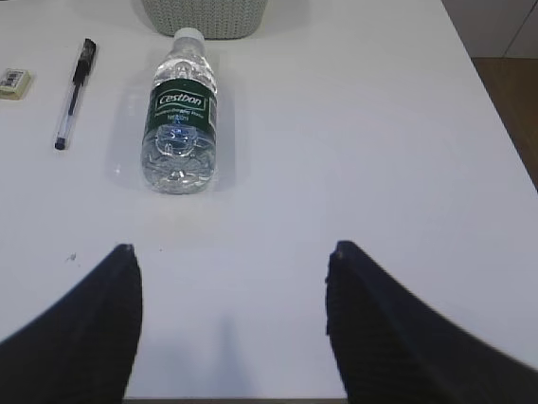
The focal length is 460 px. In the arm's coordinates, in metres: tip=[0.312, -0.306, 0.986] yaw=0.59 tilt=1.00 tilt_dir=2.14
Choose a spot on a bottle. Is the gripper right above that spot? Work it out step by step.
Bottle: at (183, 115)
Spot straight below the gripper: (216, 380)
Gap right in the picture ≈ -0.028 m
Gap up in the picture ≈ 0.187 m
Picture right, in the arm's axes = (cos(yaw), sin(yaw)) = (cos(0.59), sin(0.59)) = (0.831, 0.556)
Picture up, in the arm's axes = (-sin(yaw), cos(yaw)) = (-0.556, 0.831)
Move = gap right × picture right + gap up × picture up = -0.028 × (0.831, 0.556) + 0.187 × (-0.556, 0.831) = (-0.127, 0.140) m
New position = tip + move = (0.312, -0.306) + (-0.127, 0.140) = (0.185, -0.166) m
Distance to move = √((-0.127)² + 0.140²) = 0.189 m
Lined up (within 0.02 m)? 0.189 ≥ 0.02, so no
